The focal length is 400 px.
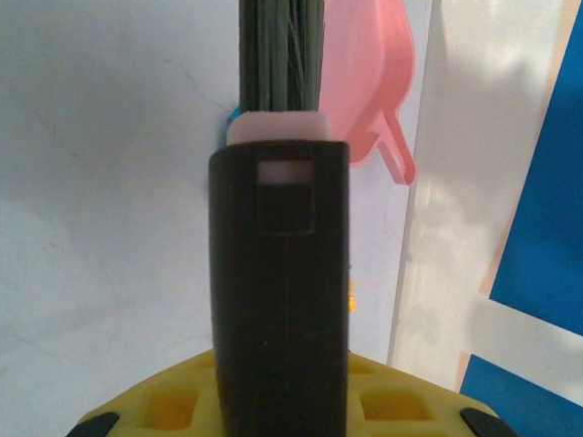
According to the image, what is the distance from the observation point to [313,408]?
5.2 centimetres

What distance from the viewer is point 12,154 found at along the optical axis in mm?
154

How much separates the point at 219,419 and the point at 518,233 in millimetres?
547

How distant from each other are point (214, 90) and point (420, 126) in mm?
369

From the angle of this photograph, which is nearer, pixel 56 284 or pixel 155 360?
pixel 56 284

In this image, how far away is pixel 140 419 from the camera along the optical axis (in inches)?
2.45

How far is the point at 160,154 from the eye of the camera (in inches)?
8.23

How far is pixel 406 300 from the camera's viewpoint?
2.270 feet

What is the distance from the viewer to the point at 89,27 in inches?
6.37

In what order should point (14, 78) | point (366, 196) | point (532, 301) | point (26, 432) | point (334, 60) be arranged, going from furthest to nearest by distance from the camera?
point (532, 301) > point (366, 196) > point (334, 60) > point (26, 432) > point (14, 78)

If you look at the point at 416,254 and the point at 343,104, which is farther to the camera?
the point at 416,254

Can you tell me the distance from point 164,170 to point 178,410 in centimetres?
16.3

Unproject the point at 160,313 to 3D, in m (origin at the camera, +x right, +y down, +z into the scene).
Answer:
(-0.082, 0.059, 0.245)

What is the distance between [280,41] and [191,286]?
22.4 cm

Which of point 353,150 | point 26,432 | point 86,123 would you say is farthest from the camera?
point 353,150

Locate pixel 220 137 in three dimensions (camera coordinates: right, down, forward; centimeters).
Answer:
(-4.3, -4.9, 23.9)

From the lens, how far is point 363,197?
43.0 cm

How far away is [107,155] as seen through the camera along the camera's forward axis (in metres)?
0.18

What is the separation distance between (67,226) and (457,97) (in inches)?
17.89

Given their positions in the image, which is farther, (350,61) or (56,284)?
(350,61)

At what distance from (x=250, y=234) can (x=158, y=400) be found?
40mm

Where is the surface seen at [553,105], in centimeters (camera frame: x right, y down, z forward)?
(28.1, -12.2, 42.7)

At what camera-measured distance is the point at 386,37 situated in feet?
1.11
